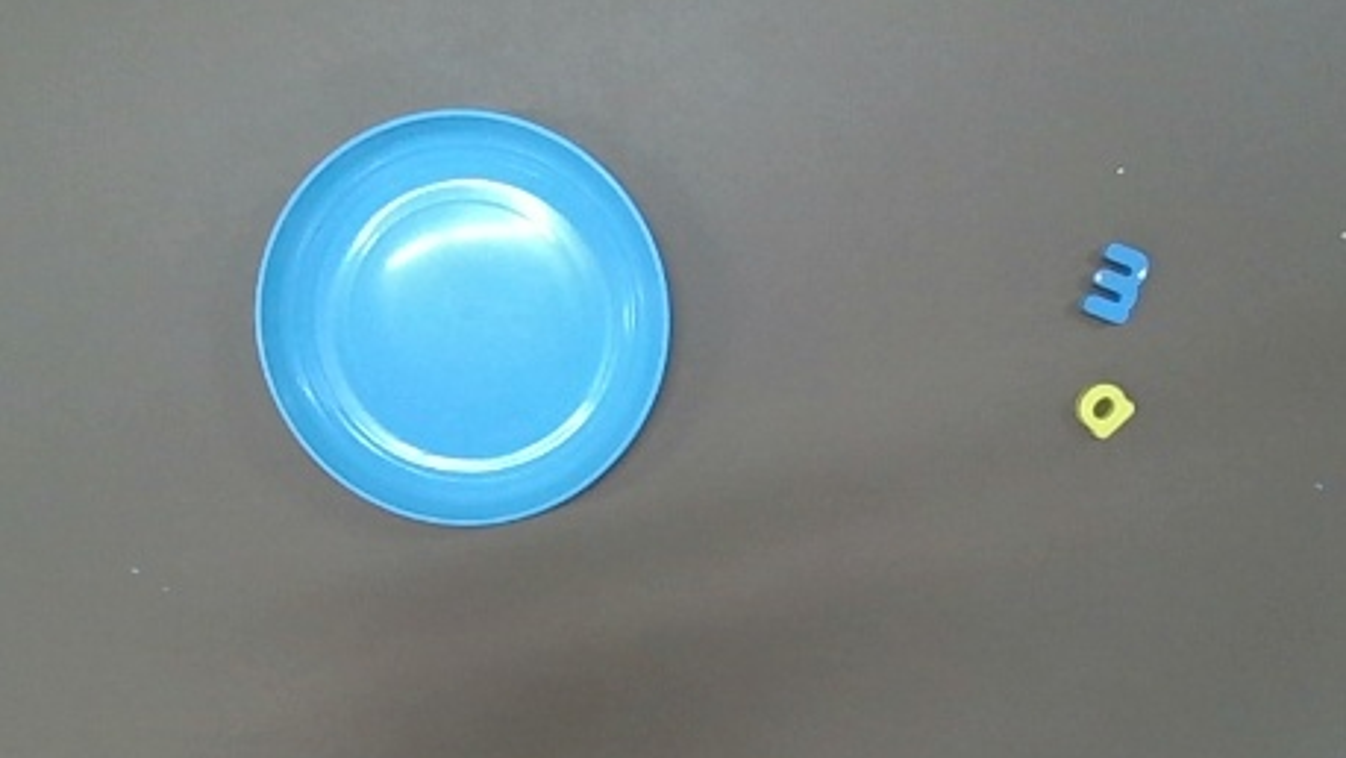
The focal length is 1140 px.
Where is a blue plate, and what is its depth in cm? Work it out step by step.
Location: (465, 301)
Edge pixels: (257, 318), (668, 318)
Apparent span = 668 − 257 = 411 px
Real span ≈ 19.7 cm
Distance from the camera = focal length × real span ÷ apparent span = 1140 × 19.7 ÷ 411 = 54.6 cm
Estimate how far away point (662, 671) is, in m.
0.601
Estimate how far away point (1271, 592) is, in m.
0.603
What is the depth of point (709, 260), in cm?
56.5
